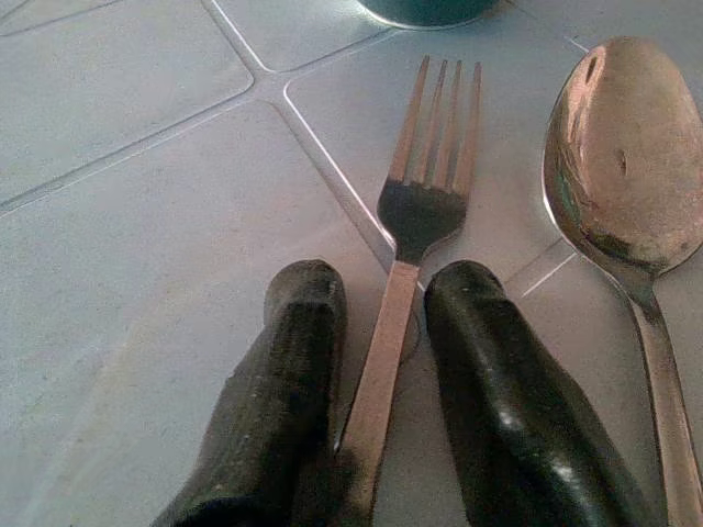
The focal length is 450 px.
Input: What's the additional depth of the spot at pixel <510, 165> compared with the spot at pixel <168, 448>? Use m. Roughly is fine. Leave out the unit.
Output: 0.02
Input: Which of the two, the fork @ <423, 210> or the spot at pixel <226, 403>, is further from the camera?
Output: fork @ <423, 210>
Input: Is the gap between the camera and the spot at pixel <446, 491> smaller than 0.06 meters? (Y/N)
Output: N.
